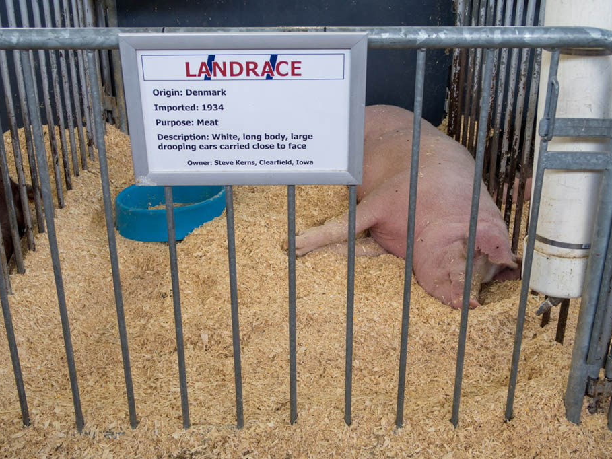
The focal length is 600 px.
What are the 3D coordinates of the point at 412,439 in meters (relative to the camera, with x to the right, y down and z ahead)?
(0.37, 0.73, 2.10)

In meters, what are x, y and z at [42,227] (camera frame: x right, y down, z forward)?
(-1.61, -0.01, 3.67)

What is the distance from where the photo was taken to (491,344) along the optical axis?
8.86 feet

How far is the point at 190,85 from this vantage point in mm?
1749

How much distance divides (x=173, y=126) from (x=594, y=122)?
4.12 feet

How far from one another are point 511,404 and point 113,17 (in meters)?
4.10

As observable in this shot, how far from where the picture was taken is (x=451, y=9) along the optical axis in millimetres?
4821

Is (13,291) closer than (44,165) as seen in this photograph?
No

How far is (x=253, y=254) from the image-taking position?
11.4 feet

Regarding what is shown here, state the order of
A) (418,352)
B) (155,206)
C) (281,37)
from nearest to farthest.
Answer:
(281,37) < (418,352) < (155,206)

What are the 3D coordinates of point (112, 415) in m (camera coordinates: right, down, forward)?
(-0.71, 0.68, 2.19)

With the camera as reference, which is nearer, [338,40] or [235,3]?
[338,40]

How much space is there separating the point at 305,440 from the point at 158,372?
0.73 metres

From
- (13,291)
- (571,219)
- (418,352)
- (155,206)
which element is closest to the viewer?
(571,219)

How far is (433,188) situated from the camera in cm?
381

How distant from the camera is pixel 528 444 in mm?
2066

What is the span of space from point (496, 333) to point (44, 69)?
2.96 metres

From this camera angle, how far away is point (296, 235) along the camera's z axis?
3769 mm

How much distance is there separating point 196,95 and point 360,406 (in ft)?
4.14

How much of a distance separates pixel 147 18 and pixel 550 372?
13.1 ft

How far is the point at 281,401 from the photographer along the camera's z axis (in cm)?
228

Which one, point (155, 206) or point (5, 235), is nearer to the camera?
point (5, 235)

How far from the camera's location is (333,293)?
10.4 feet
